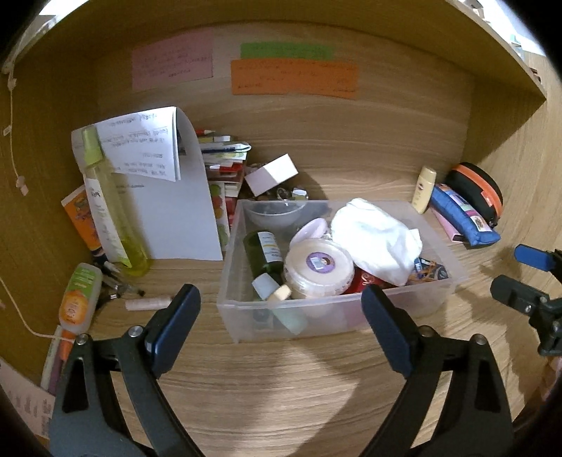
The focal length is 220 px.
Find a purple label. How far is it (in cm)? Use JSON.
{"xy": [318, 269], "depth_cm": 19.7}
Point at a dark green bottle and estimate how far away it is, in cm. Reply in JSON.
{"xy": [263, 255], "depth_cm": 24.1}
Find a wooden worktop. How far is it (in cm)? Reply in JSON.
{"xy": [281, 397], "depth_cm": 15.2}
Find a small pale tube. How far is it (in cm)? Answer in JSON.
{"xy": [149, 303], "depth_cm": 21.6}
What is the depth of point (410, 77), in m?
0.276
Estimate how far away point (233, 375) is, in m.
0.168
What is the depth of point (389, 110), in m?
0.318
